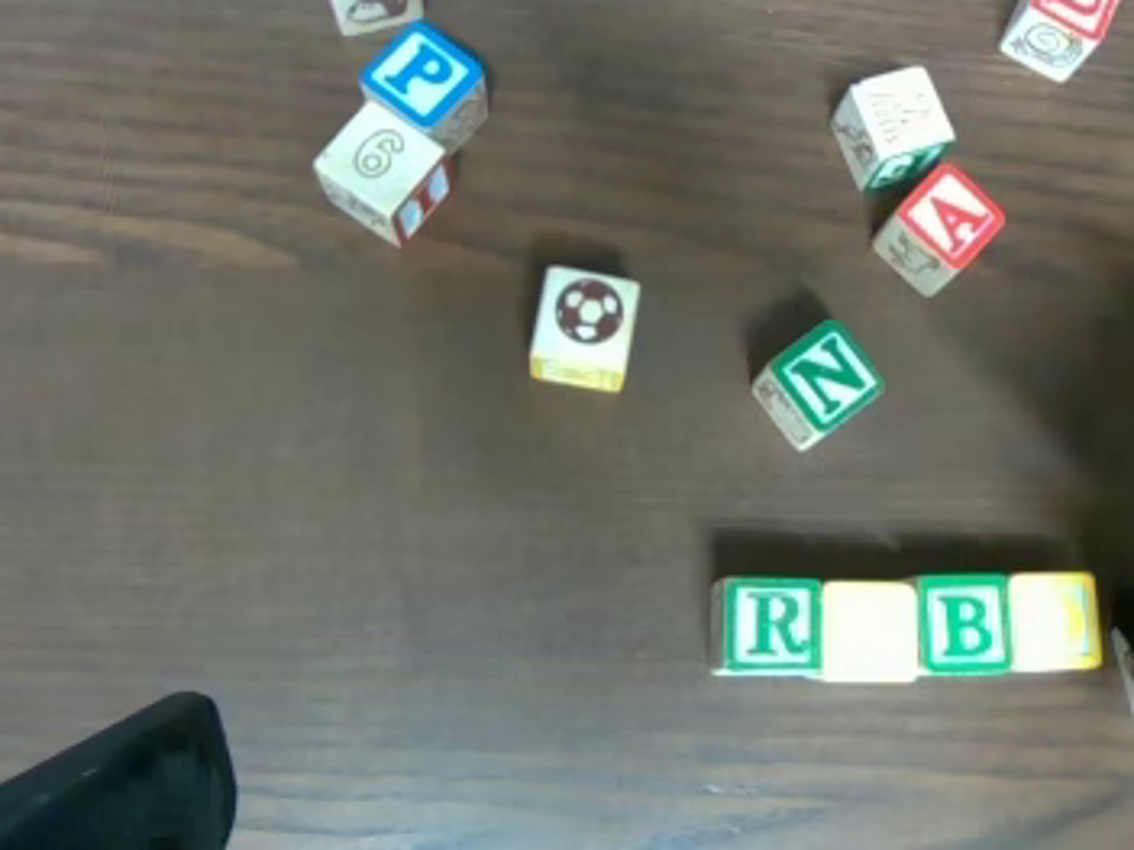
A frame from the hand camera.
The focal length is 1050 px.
How wide should I open the fingers to get around the yellow-faced block @ <1054, 609> (mm)? -> ~29mm
Confirm or deny: the blue-bordered cube @ <421, 75> is wider than 26mm. -> yes
